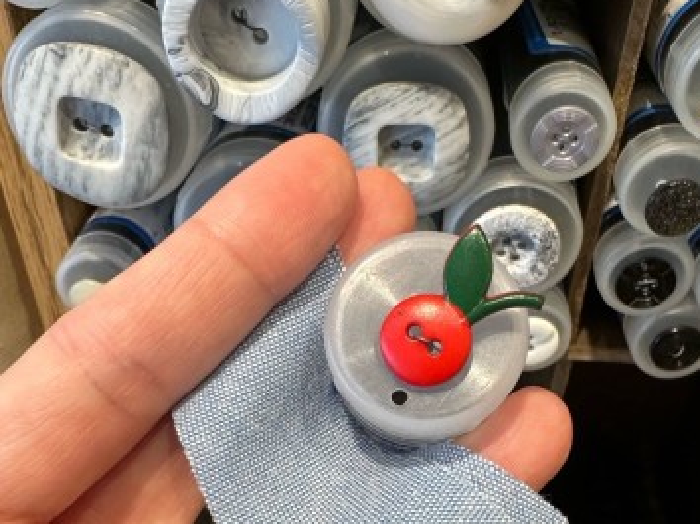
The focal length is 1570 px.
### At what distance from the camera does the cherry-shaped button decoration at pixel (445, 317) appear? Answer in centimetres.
27 cm

